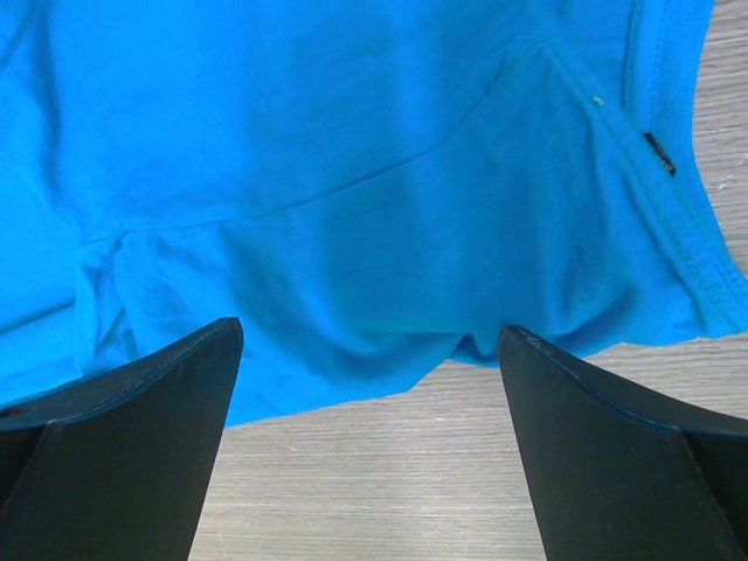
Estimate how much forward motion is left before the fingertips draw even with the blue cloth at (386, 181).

5.5 cm

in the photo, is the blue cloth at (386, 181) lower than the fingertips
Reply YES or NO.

NO

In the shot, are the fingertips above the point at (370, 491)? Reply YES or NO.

YES

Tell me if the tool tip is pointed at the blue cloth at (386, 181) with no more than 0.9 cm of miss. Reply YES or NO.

NO

